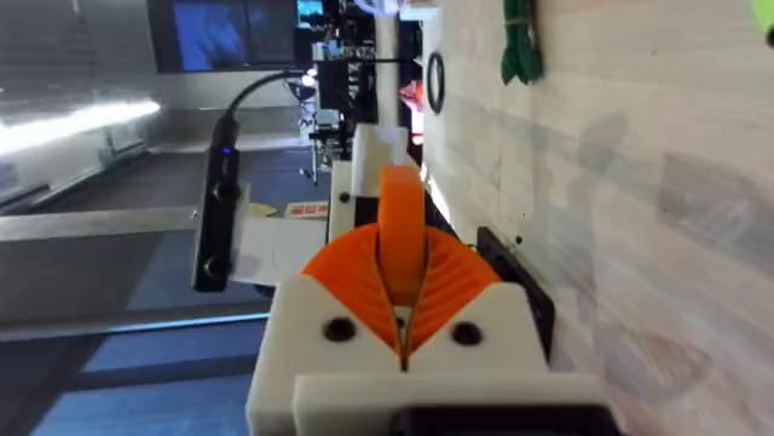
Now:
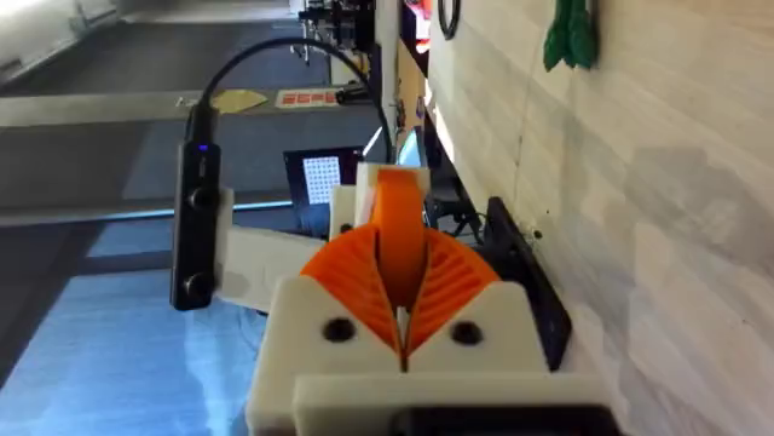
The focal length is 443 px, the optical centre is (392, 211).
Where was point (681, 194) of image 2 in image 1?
[613, 139]
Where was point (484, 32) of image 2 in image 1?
[464, 93]
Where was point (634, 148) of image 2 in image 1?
[578, 123]
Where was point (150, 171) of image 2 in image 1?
[158, 282]
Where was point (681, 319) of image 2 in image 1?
[632, 243]
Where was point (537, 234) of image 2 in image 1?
[518, 240]
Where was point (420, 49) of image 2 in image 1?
[416, 140]
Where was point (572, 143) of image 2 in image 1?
[536, 145]
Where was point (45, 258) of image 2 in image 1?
[39, 374]
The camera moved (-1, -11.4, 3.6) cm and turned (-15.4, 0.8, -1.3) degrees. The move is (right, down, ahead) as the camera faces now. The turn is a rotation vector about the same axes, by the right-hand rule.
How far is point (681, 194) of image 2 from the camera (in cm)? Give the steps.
Same point in image 1: (613, 139)
Lens distortion: small
Corrected for the turn = (613, 139) rotated by (15.4, -0.8, 1.3) degrees = (626, 15)
Shift in y = 15 - 194 = -179 px
Pixels from centre = 15 - 211 = -196 px
Depth = (focal length * move down - pixels from centre * move ahead) / shift = (443 * (-11.4) - (-196) * 3.6) / (-179) = (-5050.2 - (-705.6)) / (-179) = -4344.6 / (-179) = 24.3 cm
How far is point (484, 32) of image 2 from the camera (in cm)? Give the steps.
Same point in image 1: (464, 93)
Lens distortion: small
Corrected for the turn = (464, 93) rotated by (15.4, -0.8, 1.3) degrees = (470, -46)
Shift in y = -46 - 32 = -78 px
Pixels from centre = -46 - 211 = -257 px
Depth = (focal length * move down - pixels from centre * move ahead) / shift = (443 * (-11.4) - (-257) * 3.6) / (-78) = (-5050.2 - (-925.2)) / (-78) = -4125 / (-78) = 52.9 cm
